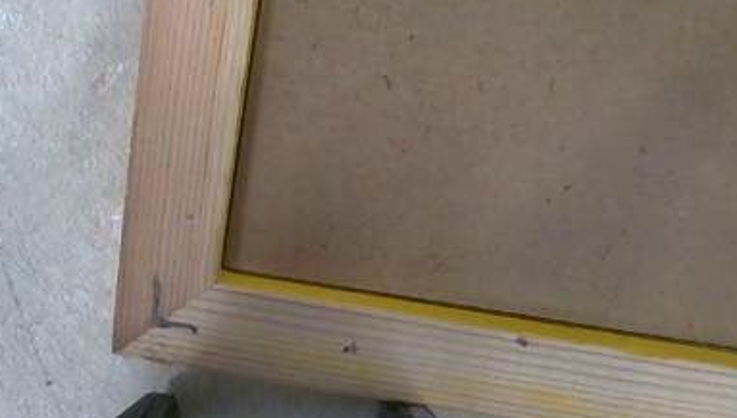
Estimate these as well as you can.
Can you tell me whether the spot at column 218, row 380 or the spot at column 376, row 139 is closer to the camera? Use a full sentence.
Answer:
Between the spot at column 218, row 380 and the spot at column 376, row 139, the one that comes first in depth is the spot at column 376, row 139.
What is the distance between the camera and the spot at column 503, row 411, in meters? Use a full sentence.
Answer:
The distance from the camera to the spot at column 503, row 411 is 0.133 metres.
Estimate how far from the lens the spot at column 68, row 262 is. In meters, please. Use a full sentence.
Answer:
The spot at column 68, row 262 has a depth from the camera of 0.141 metres.
How far into the scene is the spot at column 108, row 243, counting from the camera, in meters? Use a full sentence.
Answer:
From the viewpoint of this photo, the spot at column 108, row 243 is 0.140 metres away.
Give the 3D distance separating the spot at column 218, row 380 and the spot at column 304, row 76. In meters, please. Use a full sentence.
Answer:
Measured point to point, the spot at column 218, row 380 and the spot at column 304, row 76 are 0.058 metres apart.
What's the spatial distance between the spot at column 108, row 243 and the spot at column 376, row 139, in meters? Use a full sentence.
Answer:
The spot at column 376, row 139 lies at a distance from the spot at column 108, row 243 of about 0.051 metres.
